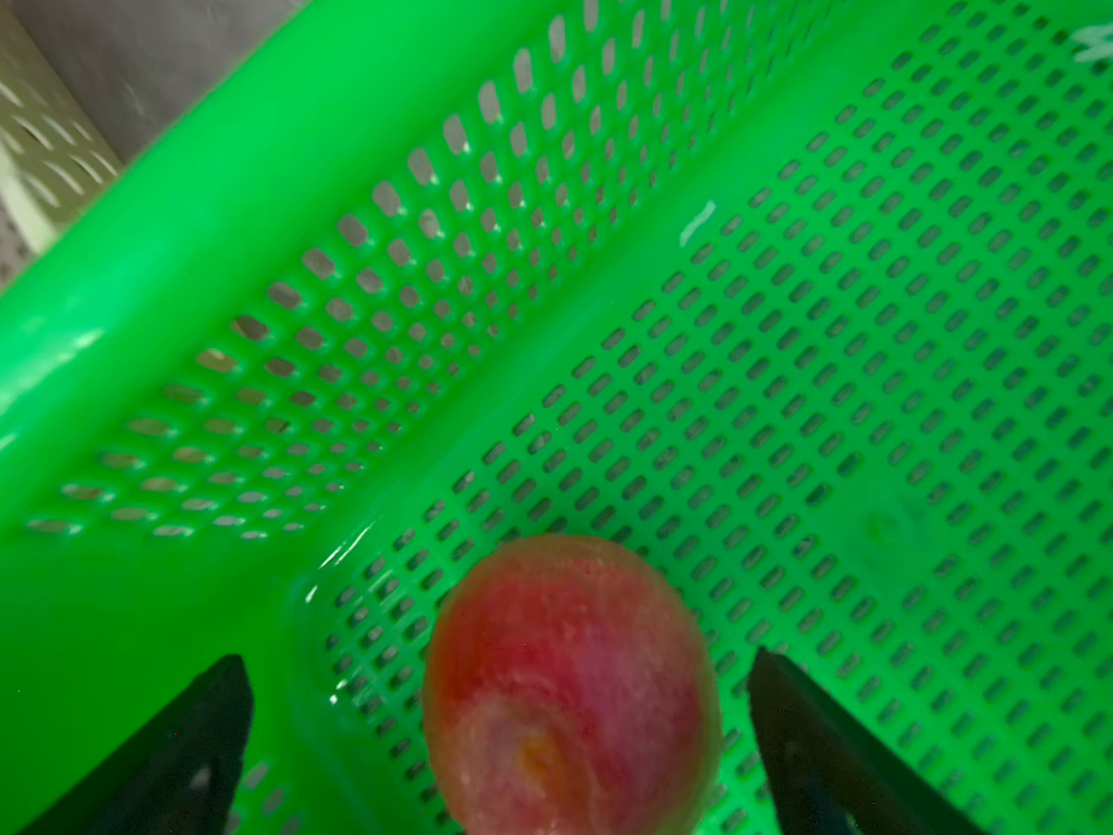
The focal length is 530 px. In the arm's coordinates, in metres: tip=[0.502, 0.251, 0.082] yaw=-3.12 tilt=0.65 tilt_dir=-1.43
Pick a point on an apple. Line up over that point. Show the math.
Apple: at (567, 698)
Spot straight below the gripper: (506, 679)
Error right in the picture: about 0.011 m
Error up in the picture: about -0.002 m
Picture right, in the arm's axes = (cos(yaw), sin(yaw)) = (cos(-3.12), sin(-3.12)) = (-1.000, -0.022)
Picture up, in the arm's axes = (-sin(yaw), cos(yaw)) = (0.022, -1.000)
Move = error right * picture right + error up * picture up = 0.011 * (-1.000, -0.022) + (-0.002) * (0.022, -1.000) = (-0.011, 0.002) m
Goal = tip + move = (0.502, 0.251) + (-0.011, 0.002) = (0.491, 0.253) m
Distance to move = sqrt((-0.011)^2 + 0.002^2) = 0.011 m
Lined up before the move (within 0.02 m)? 0.011 < 0.02, so yes
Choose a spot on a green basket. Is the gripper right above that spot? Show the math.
Green basket: at (172, 250)
Spot straight below the gripper: (506, 679)
Error right in the picture: about -0.045 m
Error up in the picture: about 0.064 m
Picture right, in the arm's axes = (cos(yaw), sin(yaw)) = (cos(-3.12), sin(-3.12)) = (-1.000, -0.022)
Picture up, in the arm's axes = (-sin(yaw), cos(yaw)) = (0.022, -1.000)
Move = error right * picture right + error up * picture up = -0.045 * (-1.000, -0.022) + 0.064 * (0.022, -1.000) = (0.046, -0.063) m
Goal = tip + move = (0.502, 0.251) + (0.046, -0.063) = (0.548, 0.188) m
Distance to move = sqrt(0.046^2 + (-0.063)^2) = 0.078 m
Lined up (within 0.02 m)? 0.078 >= 0.02, so no
